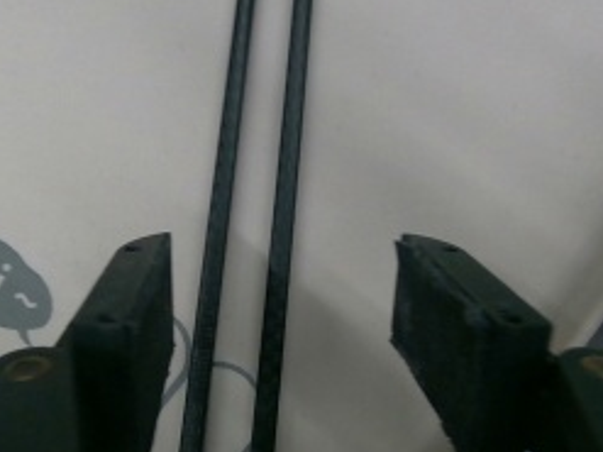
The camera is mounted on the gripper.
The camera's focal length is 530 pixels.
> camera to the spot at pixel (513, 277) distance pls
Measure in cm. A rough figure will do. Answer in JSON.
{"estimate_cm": 13}
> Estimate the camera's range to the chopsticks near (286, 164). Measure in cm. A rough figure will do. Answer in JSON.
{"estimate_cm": 13}
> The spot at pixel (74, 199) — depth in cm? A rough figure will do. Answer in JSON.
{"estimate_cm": 13}
